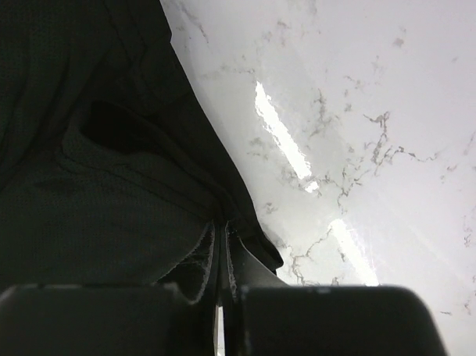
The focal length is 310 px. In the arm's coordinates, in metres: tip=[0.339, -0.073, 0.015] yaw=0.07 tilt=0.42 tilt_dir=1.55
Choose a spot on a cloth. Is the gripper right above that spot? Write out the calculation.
Cloth: pixel (106, 174)
Where the gripper would land: (220, 227)
Error right in the picture ≈ -0.049 m
Error up in the picture ≈ 0.031 m
Picture right, in the arm's axes = (cos(yaw), sin(yaw)) = (cos(0.07), sin(0.07)) = (0.998, 0.070)
Picture up, in the arm's axes = (-sin(yaw), cos(yaw)) = (-0.070, 0.998)
Move = error right * picture right + error up * picture up = -0.049 * (0.998, 0.070) + 0.031 * (-0.070, 0.998) = (-0.051, 0.028) m
Target = tip + move = (0.339, -0.073) + (-0.051, 0.028) = (0.288, -0.045) m
Distance to move = sqrt((-0.051)^2 + 0.028^2) = 0.058 m
Lined up (within 0.02 m)? 0.058 >= 0.02, so no
